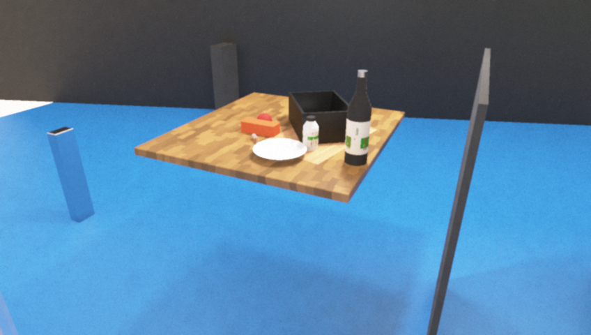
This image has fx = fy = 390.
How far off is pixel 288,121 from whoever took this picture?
about 1.68m
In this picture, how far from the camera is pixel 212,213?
about 2.73m
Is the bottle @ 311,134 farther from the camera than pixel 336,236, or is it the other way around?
pixel 336,236
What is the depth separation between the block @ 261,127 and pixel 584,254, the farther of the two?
about 0.83m
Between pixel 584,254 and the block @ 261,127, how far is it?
about 2.15m
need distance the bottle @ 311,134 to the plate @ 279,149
about 0.12m
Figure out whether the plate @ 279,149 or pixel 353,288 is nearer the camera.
the plate @ 279,149
